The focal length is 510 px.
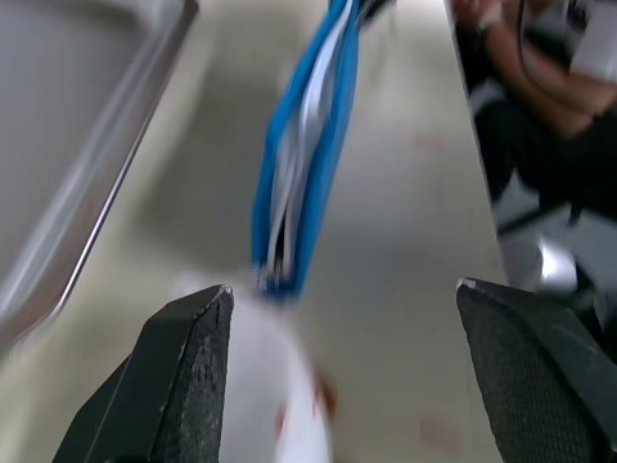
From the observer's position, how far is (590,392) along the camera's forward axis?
6.2cm

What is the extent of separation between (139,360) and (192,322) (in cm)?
1.0

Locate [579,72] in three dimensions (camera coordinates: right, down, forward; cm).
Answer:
(47.4, -27.8, 89.7)

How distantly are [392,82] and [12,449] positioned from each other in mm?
318

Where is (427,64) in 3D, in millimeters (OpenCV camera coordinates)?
(94, -131, 404)

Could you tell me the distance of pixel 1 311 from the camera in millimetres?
172

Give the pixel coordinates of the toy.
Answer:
(270, 453)

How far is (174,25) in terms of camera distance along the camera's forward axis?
1.066 ft

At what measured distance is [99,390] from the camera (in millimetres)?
65

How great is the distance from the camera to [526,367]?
7.4 cm

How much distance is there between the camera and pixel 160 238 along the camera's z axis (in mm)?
219

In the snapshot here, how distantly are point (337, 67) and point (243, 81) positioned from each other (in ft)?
0.47

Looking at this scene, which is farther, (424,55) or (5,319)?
(424,55)

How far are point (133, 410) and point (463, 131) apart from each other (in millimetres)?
330

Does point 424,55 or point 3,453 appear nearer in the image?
point 3,453

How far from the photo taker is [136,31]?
318mm

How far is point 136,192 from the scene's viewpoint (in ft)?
0.76

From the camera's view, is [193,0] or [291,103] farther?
[193,0]

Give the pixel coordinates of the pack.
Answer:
[304, 157]
